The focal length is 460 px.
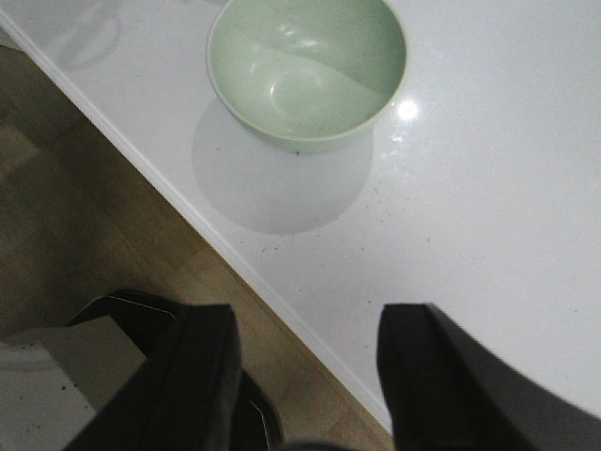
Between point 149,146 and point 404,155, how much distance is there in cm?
19.4

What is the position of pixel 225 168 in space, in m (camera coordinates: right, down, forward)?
(-0.054, -0.035, 0.348)

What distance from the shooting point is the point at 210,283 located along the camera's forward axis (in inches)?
47.24

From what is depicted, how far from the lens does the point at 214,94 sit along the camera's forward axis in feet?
1.206

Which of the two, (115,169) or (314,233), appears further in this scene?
(115,169)

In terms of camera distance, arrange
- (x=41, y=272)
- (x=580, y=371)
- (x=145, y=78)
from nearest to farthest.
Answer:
(x=580, y=371) → (x=145, y=78) → (x=41, y=272)

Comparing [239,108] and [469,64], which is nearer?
[239,108]

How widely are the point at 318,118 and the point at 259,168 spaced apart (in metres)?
0.059

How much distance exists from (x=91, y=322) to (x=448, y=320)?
2.992ft

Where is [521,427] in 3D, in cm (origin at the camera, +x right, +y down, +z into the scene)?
(3.2, 3.0, 6.7)

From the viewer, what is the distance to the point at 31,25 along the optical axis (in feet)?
1.274

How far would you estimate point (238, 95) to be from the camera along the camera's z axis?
32.7cm

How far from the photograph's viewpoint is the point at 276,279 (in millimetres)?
322

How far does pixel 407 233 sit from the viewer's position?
0.333 m

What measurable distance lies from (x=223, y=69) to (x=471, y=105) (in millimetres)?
195

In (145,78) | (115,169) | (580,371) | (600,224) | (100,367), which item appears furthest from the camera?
(115,169)

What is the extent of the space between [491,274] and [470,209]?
0.048m

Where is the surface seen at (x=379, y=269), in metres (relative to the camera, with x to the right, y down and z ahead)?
(0.058, 0.038, 0.325)

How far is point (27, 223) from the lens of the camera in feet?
4.151

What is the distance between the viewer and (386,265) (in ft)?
1.067

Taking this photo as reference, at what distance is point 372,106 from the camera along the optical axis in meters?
0.325

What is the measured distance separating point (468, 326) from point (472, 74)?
0.199 metres

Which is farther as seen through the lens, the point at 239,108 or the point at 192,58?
the point at 192,58
